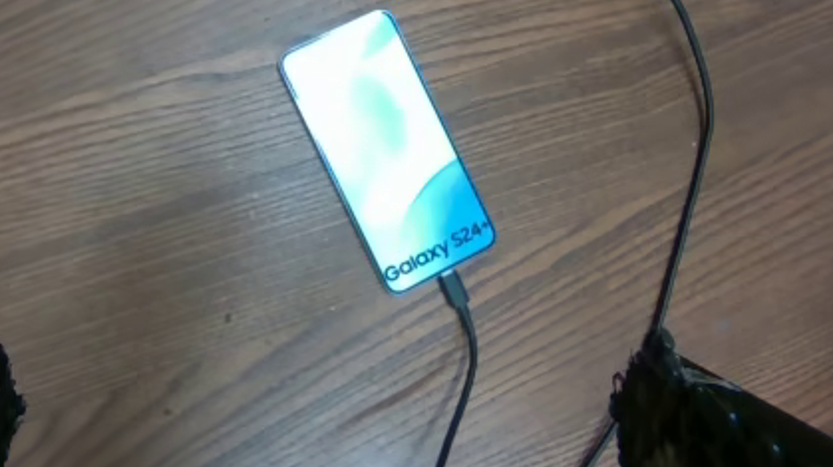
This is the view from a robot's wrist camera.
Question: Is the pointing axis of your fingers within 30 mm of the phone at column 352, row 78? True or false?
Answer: false

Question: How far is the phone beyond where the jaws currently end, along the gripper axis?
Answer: 293 mm

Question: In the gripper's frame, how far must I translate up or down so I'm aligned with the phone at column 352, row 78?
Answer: down by 59 mm

